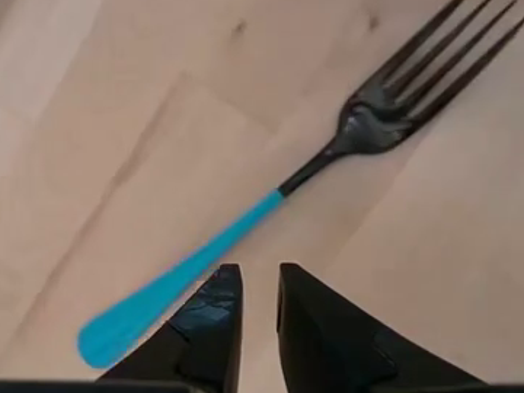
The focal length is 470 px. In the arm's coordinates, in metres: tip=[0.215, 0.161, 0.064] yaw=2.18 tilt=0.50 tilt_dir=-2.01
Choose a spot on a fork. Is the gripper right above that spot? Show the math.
Fork: at (387, 109)
Going straight down, the gripper lands at: (293, 274)
Error right in the image ≈ 0.037 m
Error up in the image ≈ 0.062 m
Image right, in the arm's axes = (cos(yaw), sin(yaw)) = (cos(2.18), sin(2.18)) = (-0.572, 0.820)
Image up, in the arm's axes = (-sin(yaw), cos(yaw)) = (-0.820, -0.572)
Move = error right × image right + error up × image up = 0.037 × (-0.572, 0.820) + 0.062 × (-0.820, -0.572) = (-0.072, -0.005) m
New position = tip + move = (0.215, 0.161) + (-0.072, -0.005) = (0.143, 0.156) m
Distance to move = √((-0.072)² + (-0.005)²) = 0.072 m
Lined up (within 0.02 m)? 0.072 ≥ 0.02, so no
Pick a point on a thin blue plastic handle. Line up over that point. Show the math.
Thin blue plastic handle: at (109, 335)
Going straight down, the gripper lands at: (293, 274)
Error right in the image ≈ -0.082 m
Error up in the image ≈ -0.028 m
Image right, in the arm's axes = (cos(yaw), sin(yaw)) = (cos(2.18), sin(2.18)) = (-0.572, 0.820)
Image up, in the arm's axes = (-sin(yaw), cos(yaw)) = (-0.820, -0.572)
Move = error right × image right + error up × image up = -0.082 × (-0.572, 0.820) + (-0.028) × (-0.820, -0.572) = (0.070, -0.051) m
New position = tip + move = (0.215, 0.161) + (0.070, -0.051) = (0.285, 0.110) m
Distance to move = √(0.070² + (-0.051)²) = 0.087 m
Lined up before moving (within 0.02 m)? 0.087 ≥ 0.02, so no
